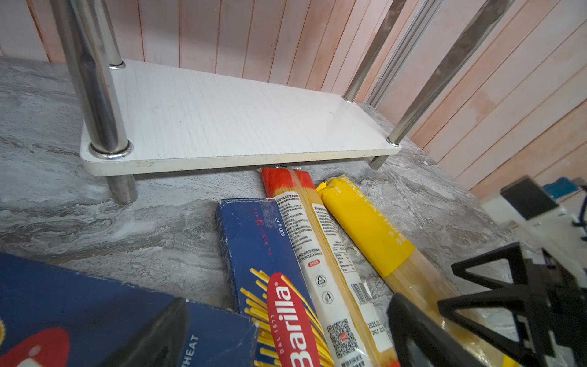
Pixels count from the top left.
Input: Find which of pixel column 487, row 201 and pixel column 324, row 350 lies farther from the camera.
Output: pixel column 487, row 201
Input: Quick one: pixel column 241, row 36 or pixel column 54, row 172, which is farther out from the camera?
Output: pixel column 241, row 36
Input: Pixel column 306, row 287 is how far from the camera in mm?
Output: 197 mm
